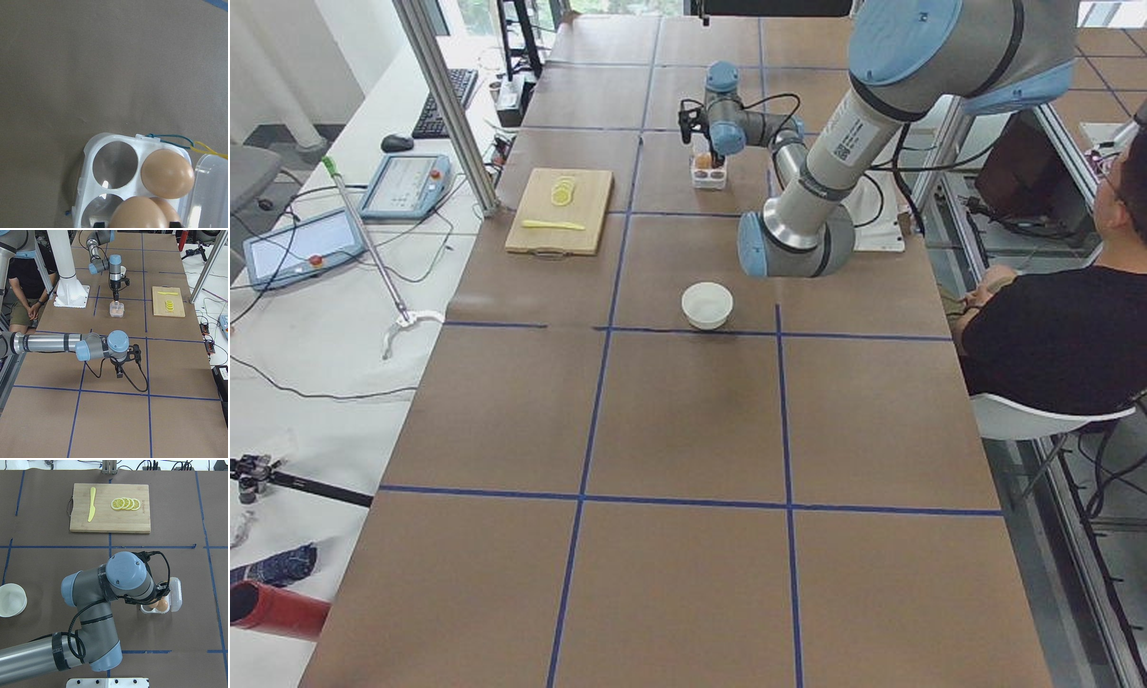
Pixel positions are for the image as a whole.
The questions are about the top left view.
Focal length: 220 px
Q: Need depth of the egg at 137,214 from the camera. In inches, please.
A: 6.0 in
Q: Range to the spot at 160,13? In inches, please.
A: 9.3 in
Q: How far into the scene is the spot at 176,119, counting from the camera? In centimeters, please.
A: 24.9 cm
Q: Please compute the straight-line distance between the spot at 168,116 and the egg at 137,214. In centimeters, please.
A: 12.3 cm
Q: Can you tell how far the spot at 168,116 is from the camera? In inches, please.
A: 9.6 in
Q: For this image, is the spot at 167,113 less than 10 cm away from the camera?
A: no
